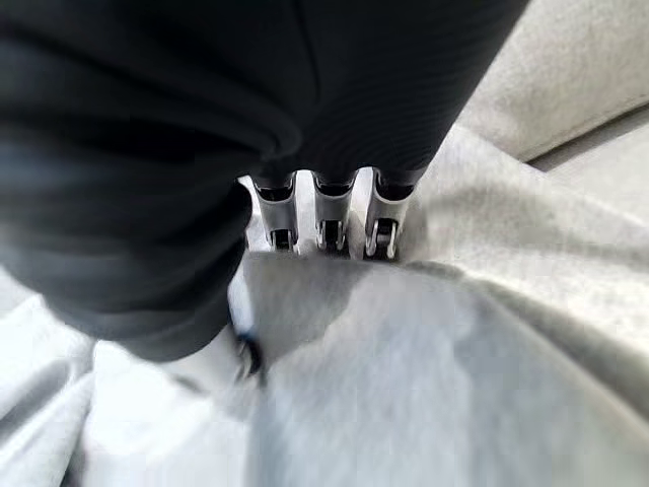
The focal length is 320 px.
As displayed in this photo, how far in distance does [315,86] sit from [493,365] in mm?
109

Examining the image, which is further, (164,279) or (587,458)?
(587,458)

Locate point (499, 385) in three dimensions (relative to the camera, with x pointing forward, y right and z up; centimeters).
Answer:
(11.2, 6.6, -4.4)

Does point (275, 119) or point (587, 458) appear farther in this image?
point (587, 458)

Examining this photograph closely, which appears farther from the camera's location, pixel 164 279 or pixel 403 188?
pixel 403 188

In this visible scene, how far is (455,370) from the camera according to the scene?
116 mm

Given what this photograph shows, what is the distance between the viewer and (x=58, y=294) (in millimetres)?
61

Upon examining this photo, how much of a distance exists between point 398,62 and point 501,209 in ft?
0.30

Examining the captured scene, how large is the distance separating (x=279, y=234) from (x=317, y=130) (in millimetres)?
54

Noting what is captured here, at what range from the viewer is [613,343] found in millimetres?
107

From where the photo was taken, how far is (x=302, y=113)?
0.07 meters

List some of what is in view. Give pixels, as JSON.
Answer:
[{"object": "grey fabric", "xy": [426, 386]}]

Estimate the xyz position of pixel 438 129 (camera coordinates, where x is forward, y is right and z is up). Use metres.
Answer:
(0.086, 0.035, 0.035)

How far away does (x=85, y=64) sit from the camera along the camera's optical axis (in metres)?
0.04

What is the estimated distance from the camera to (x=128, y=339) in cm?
7.6

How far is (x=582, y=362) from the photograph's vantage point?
0.353ft

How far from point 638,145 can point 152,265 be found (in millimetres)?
216

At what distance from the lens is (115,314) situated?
6.8cm
